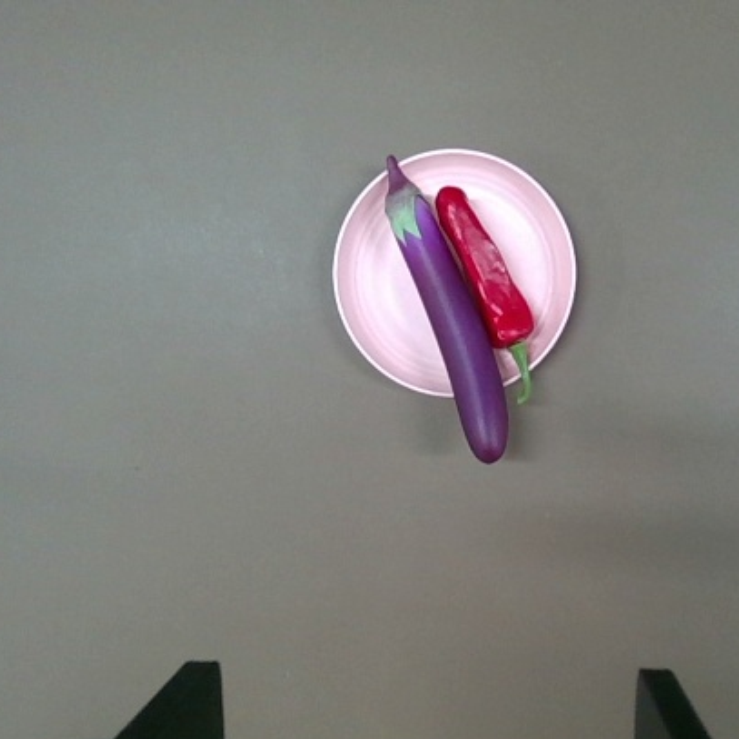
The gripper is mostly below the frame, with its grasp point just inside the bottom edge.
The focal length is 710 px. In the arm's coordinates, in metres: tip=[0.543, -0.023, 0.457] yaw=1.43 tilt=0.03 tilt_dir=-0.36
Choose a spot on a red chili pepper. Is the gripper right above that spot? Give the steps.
Red chili pepper: at (502, 307)
Where the gripper would land: (466, 452)
Error right in the image: about 0.031 m
Error up in the image: about 0.121 m
Image right, in the arm's axes = (cos(yaw), sin(yaw)) = (cos(1.43), sin(1.43)) = (0.140, 0.990)
Image up, in the arm's axes = (-sin(yaw), cos(yaw)) = (-0.990, 0.140)
Move = error right * image right + error up * image up = 0.031 * (0.140, 0.990) + 0.121 * (-0.990, 0.140) = (-0.115, 0.048) m
Target = tip + move = (0.543, -0.023) + (-0.115, 0.048) = (0.428, 0.025) m
Length of the move = sqrt((-0.115)^2 + 0.048^2) = 0.125 m
Lined up (within 0.02 m)? 0.125 >= 0.02, so no
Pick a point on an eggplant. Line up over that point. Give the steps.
Eggplant: at (451, 307)
Where the gripper would land: (466, 452)
Error right in the image: about -0.008 m
Error up in the image: about 0.121 m
Image right, in the arm's axes = (cos(yaw), sin(yaw)) = (cos(1.43), sin(1.43)) = (0.140, 0.990)
Image up, in the arm's axes = (-sin(yaw), cos(yaw)) = (-0.990, 0.140)
Move = error right * image right + error up * image up = -0.008 * (0.140, 0.990) + 0.121 * (-0.990, 0.140) = (-0.121, 0.009) m
Target = tip + move = (0.543, -0.023) + (-0.121, 0.009) = (0.422, -0.014) m
Length of the move = sqrt((-0.121)^2 + 0.009^2) = 0.121 m
Lined up already (within 0.02 m)? 0.121 >= 0.02, so no
